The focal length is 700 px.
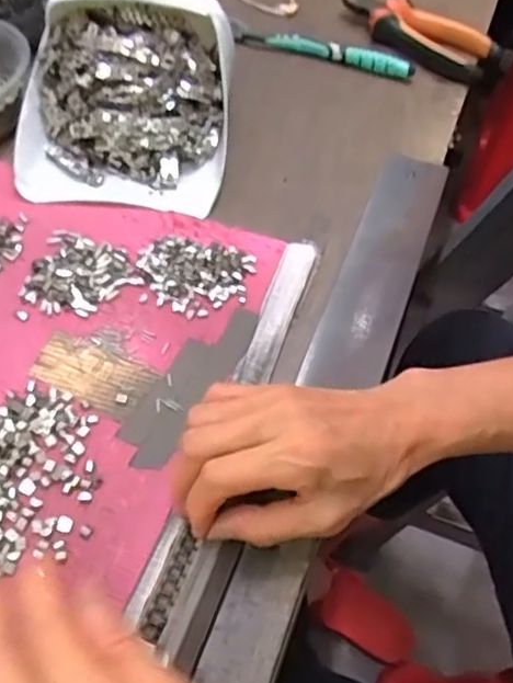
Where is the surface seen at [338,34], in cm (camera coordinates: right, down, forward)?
(7.8, -29.5, 66.3)

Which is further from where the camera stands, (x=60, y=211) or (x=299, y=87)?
(x=299, y=87)

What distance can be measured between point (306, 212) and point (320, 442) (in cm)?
23.7

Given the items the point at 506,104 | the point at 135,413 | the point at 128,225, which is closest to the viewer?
the point at 135,413

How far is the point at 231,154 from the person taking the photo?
53.0 centimetres

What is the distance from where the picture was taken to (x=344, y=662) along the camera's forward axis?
38.82 inches

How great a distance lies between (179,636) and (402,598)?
77.2cm

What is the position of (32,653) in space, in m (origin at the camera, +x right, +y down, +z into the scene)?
(-0.087, 0.121, 0.273)

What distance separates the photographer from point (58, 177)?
51.4cm

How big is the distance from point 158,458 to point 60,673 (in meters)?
0.143

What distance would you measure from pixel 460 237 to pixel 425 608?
1.761 ft

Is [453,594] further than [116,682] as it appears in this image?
Yes

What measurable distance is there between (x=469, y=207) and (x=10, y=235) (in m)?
1.205

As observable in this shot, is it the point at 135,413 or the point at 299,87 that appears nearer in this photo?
the point at 135,413

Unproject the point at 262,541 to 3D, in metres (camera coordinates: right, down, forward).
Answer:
(0.003, 0.098, 0.348)

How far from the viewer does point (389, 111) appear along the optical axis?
1.884ft

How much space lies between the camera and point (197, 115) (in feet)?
1.724

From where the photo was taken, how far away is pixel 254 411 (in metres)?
0.345

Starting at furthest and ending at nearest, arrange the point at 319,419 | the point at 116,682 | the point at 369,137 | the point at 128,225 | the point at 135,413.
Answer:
the point at 369,137
the point at 128,225
the point at 135,413
the point at 319,419
the point at 116,682

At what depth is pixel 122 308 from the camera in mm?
452

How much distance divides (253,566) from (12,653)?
137mm

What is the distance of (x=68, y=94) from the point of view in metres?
0.518

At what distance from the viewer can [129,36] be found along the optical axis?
52.2 centimetres
